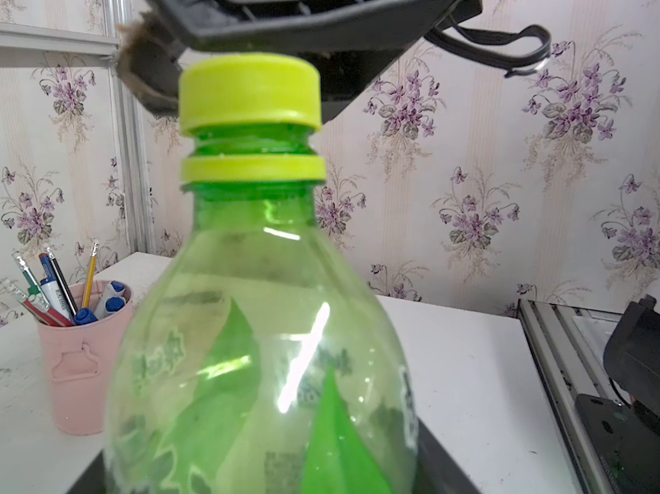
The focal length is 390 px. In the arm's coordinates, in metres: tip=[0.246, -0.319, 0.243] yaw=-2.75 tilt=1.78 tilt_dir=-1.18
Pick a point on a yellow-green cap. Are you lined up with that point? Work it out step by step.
Yellow-green cap: at (249, 91)
Where the gripper would land, going straight down: (274, 431)
Offset right in the image ~ -0.004 m
Offset up in the image ~ -0.005 m (as if seen from straight overhead; perspective puts the point's pixel above the landing spot)
Image right, in the arm's axes = (cos(yaw), sin(yaw)) = (cos(-2.75), sin(-2.75)) = (-0.924, -0.382)
Image up, in the arm's axes = (-sin(yaw), cos(yaw)) = (0.382, -0.924)
Move = offset right * image right + offset up * image up = -0.004 * (-0.924, -0.382) + (-0.005) * (0.382, -0.924) = (0.002, 0.006) m
Target = tip + move = (0.246, -0.319) + (0.002, 0.006) = (0.248, -0.313) m
Length of the move = sqrt(0.002**2 + 0.006**2) = 0.006 m
Lined up (within 0.02 m)? 0.006 < 0.02, so yes
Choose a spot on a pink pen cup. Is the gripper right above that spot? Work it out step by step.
Pink pen cup: at (76, 365)
Where the gripper would land, going straight down: (274, 431)
Offset right in the image ~ -0.187 m
Offset up in the image ~ 0.243 m
Image right, in the arm's axes = (cos(yaw), sin(yaw)) = (cos(-2.75), sin(-2.75)) = (-0.924, -0.382)
Image up, in the arm's axes = (-sin(yaw), cos(yaw)) = (0.382, -0.924)
Move = offset right * image right + offset up * image up = -0.187 * (-0.924, -0.382) + 0.243 * (0.382, -0.924) = (0.266, -0.153) m
Target = tip + move = (0.246, -0.319) + (0.266, -0.153) = (0.512, -0.472) m
Length of the move = sqrt(0.266**2 + (-0.153)**2) = 0.307 m
Lined up (within 0.02 m)? 0.307 >= 0.02, so no
